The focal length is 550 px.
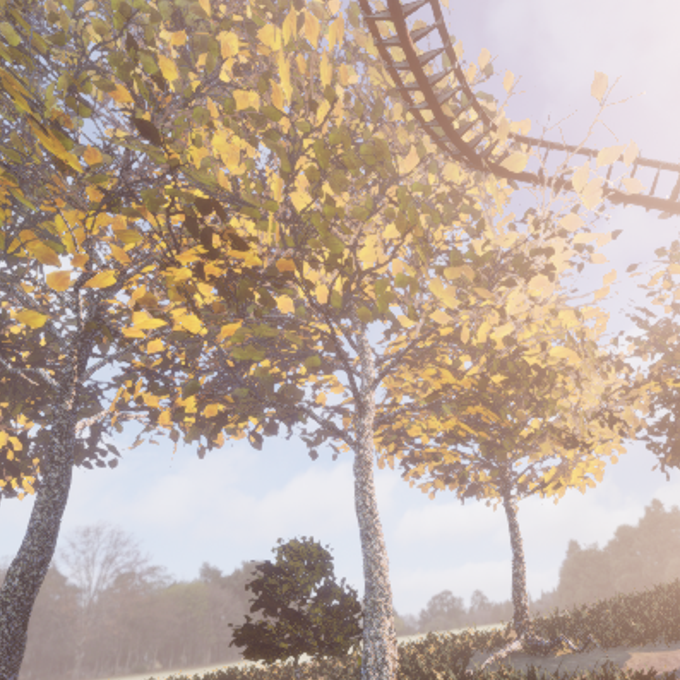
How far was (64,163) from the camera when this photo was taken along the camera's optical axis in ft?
64.6

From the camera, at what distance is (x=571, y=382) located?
1113 inches

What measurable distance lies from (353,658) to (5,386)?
2384 cm

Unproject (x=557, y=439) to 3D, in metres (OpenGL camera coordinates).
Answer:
(11.09, -5.04, -26.26)

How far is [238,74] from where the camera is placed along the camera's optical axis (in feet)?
109

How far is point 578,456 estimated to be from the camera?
3269 centimetres

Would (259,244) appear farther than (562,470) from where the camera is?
No

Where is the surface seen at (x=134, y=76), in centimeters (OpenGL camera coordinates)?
(-720, 947, -2160)

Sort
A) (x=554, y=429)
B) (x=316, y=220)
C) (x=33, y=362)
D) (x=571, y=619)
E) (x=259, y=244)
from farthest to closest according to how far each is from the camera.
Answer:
(x=33, y=362) → (x=571, y=619) → (x=554, y=429) → (x=259, y=244) → (x=316, y=220)

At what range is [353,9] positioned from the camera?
26.4 m

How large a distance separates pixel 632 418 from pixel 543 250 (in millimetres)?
9745

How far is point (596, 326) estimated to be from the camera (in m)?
27.9

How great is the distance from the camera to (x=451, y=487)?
32493mm

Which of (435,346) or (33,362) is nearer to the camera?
(435,346)

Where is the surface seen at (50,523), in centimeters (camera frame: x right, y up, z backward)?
(-1092, -713, -2241)

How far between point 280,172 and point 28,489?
25.0m

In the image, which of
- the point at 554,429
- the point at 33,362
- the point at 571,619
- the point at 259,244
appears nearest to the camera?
the point at 259,244

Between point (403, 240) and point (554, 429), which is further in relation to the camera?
point (554, 429)

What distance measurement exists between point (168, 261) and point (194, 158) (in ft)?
17.9

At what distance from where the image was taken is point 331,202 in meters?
23.4

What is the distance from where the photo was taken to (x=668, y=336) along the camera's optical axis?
26.5m

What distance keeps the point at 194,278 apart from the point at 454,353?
53.5ft

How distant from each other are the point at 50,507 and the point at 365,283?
15150 millimetres
